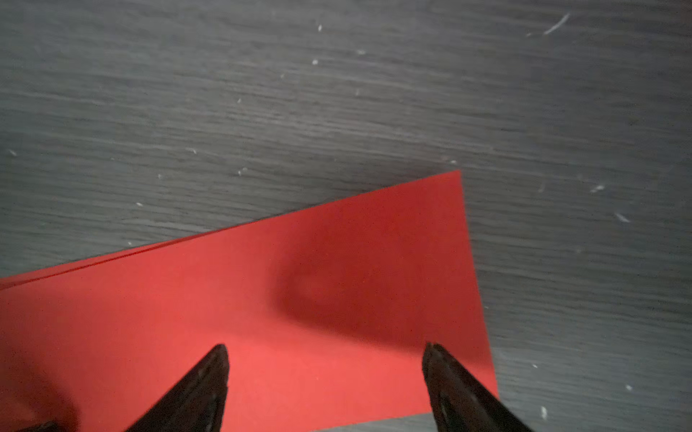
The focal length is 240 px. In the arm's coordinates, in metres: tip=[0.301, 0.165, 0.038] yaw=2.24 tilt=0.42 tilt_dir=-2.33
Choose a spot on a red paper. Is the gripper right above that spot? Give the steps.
Red paper: at (325, 290)
Spot straight below the gripper: (338, 322)
Gap right in the image ≈ -0.007 m
Gap up in the image ≈ 0.016 m
Image right, in the arm's axes = (cos(yaw), sin(yaw)) = (cos(2.24), sin(2.24)) = (-0.620, 0.784)
Image up, in the arm's axes = (-sin(yaw), cos(yaw)) = (-0.784, -0.620)
Move = gap right × image right + gap up × image up = -0.007 × (-0.620, 0.784) + 0.016 × (-0.784, -0.620) = (-0.008, -0.015) m
Target = tip + move = (0.301, 0.165) + (-0.008, -0.015) = (0.293, 0.150) m
Length of the move = √((-0.008)² + (-0.015)²) = 0.017 m
Lined up (within 0.02 m)? 0.017 < 0.02, so yes
